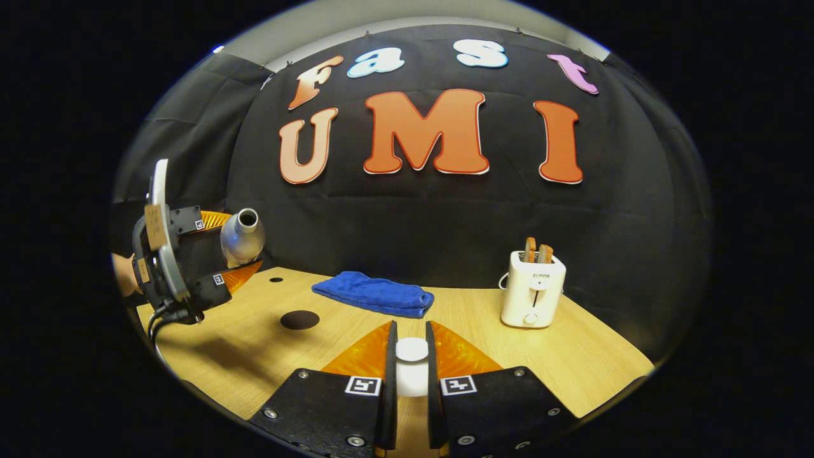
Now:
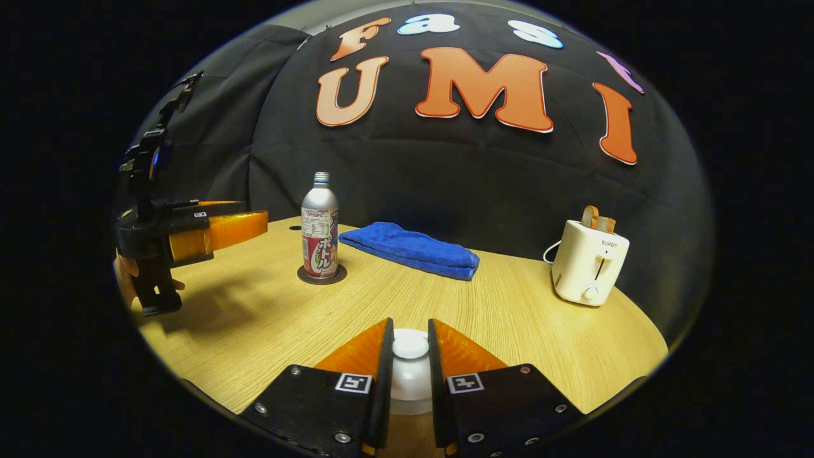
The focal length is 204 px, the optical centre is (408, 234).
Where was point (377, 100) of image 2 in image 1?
[331, 156]
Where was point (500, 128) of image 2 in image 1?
[439, 177]
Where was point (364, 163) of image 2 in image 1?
[326, 219]
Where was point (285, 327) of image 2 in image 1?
[277, 362]
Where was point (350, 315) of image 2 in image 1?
[322, 353]
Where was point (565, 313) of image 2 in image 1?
[510, 337]
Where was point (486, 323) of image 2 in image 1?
hidden
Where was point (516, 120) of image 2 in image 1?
[453, 166]
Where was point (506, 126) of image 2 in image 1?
[444, 174]
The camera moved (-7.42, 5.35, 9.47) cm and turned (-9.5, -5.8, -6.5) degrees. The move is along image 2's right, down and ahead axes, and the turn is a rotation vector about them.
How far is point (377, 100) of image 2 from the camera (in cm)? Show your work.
Match in image 1: (331, 156)
Lens distortion: too large to triangulate
Depth ≈ 54.0 cm
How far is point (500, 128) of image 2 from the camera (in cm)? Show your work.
Match in image 1: (439, 177)
Lens distortion: too large to triangulate
Depth ≈ 45.7 cm
